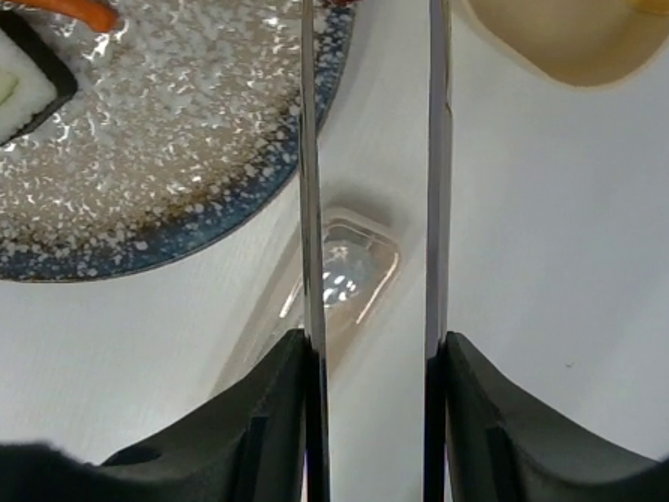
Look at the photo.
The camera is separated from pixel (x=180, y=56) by 0.259 m.
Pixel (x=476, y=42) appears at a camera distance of 0.268 m.
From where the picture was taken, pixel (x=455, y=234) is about 0.310 m away.
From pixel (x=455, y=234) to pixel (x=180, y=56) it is 0.158 m.
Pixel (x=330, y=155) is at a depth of 0.288 m.
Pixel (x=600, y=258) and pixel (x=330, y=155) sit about 0.164 m from each other.
